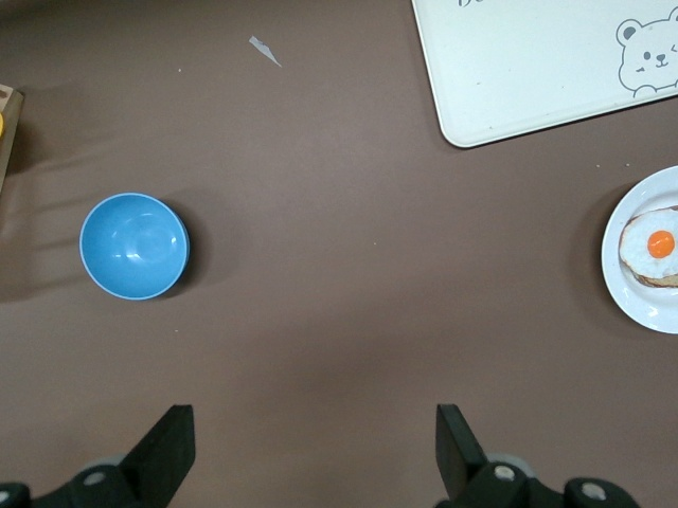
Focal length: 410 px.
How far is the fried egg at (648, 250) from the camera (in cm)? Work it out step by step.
Actual size ≈ 8.7 cm
Opposite edges: (648, 212), (648, 277)
Apparent size = 277 − 212 = 65 px
Depth = focal length × actual size ÷ apparent size = 410 × 8.7 ÷ 65 = 54.9 cm
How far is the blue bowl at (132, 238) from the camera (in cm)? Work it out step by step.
Actual size ≈ 13.6 cm
Opposite edges: (134, 193), (134, 298)
Apparent size = 298 − 193 = 105 px
Depth = focal length × actual size ÷ apparent size = 410 × 13.6 ÷ 105 = 53.1 cm
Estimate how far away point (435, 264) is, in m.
0.562
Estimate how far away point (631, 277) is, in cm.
54.6
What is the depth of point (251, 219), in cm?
55.7
